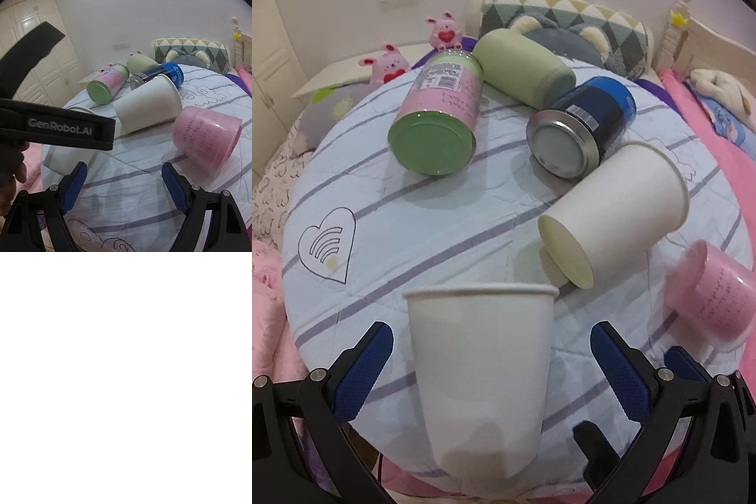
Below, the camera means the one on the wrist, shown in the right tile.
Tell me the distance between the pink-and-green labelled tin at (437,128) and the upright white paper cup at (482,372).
138 millimeters

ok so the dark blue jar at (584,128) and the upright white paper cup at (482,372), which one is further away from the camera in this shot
The dark blue jar

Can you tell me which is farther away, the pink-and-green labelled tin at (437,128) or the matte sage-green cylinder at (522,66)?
The matte sage-green cylinder

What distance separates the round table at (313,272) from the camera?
138 millimeters

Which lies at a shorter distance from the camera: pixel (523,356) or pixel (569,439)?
Pixel (523,356)

